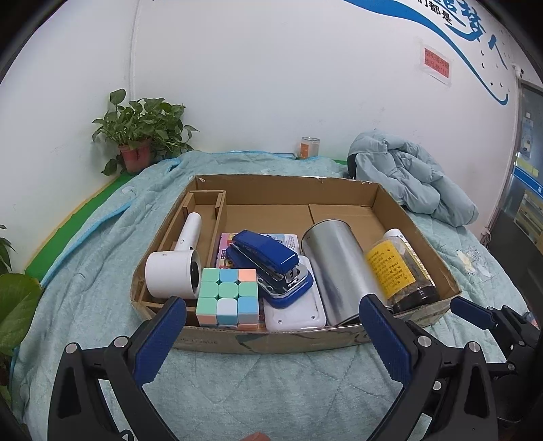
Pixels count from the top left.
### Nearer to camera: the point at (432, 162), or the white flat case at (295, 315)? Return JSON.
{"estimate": "white flat case at (295, 315)"}

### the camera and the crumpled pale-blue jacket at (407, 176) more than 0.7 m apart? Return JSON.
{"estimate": false}

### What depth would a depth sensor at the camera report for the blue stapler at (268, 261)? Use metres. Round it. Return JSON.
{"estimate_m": 0.21}

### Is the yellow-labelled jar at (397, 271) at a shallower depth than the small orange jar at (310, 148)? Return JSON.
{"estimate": true}

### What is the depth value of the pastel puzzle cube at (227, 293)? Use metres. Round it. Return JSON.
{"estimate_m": 0.19}

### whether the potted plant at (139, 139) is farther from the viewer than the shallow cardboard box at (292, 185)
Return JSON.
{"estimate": true}

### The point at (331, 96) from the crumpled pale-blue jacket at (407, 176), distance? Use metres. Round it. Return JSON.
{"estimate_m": 0.57}

